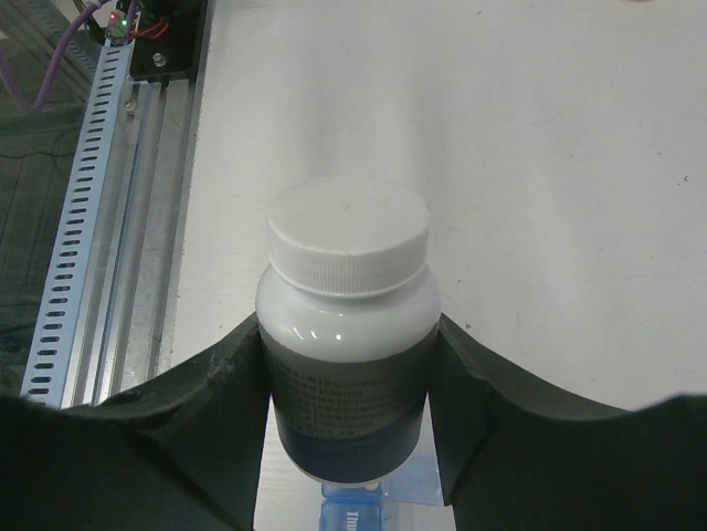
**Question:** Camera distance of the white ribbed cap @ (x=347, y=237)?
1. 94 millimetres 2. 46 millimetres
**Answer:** 1

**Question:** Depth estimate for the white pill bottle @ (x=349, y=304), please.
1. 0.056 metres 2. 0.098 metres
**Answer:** 2

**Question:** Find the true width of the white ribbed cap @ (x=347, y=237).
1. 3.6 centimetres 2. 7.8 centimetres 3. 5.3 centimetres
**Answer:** 1

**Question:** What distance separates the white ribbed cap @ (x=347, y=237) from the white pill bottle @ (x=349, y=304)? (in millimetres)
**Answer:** 15 millimetres

